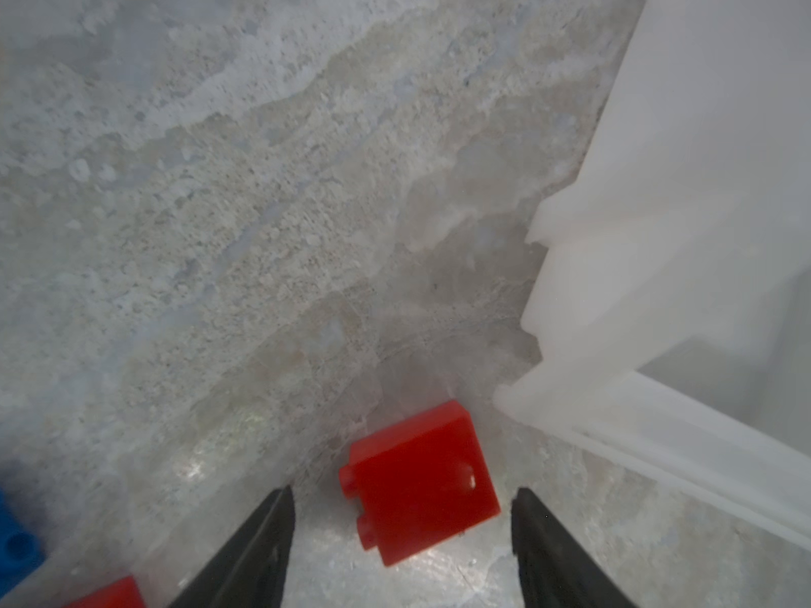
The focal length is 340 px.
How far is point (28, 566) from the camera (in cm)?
9.5
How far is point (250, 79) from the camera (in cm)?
10.8
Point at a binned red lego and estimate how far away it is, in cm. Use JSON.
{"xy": [417, 476], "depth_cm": 10.2}
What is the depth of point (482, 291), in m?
0.119
